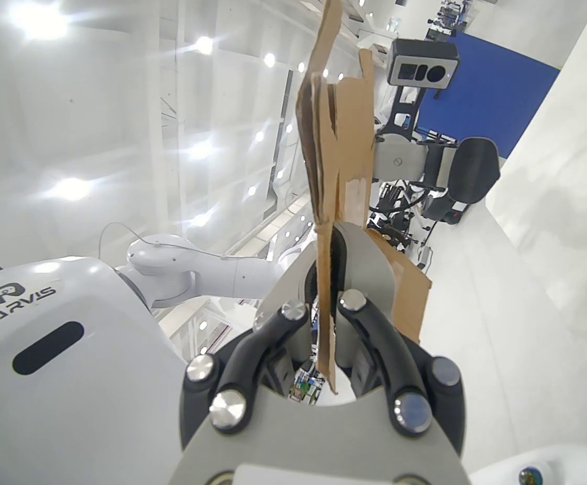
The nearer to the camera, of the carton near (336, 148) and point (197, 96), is the carton near (336, 148).
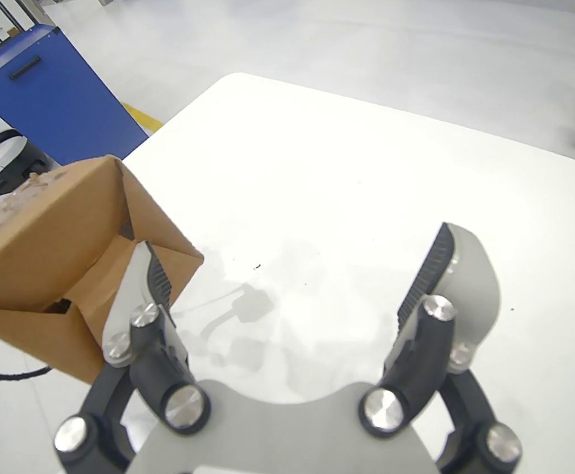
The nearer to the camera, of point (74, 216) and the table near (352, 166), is point (74, 216).
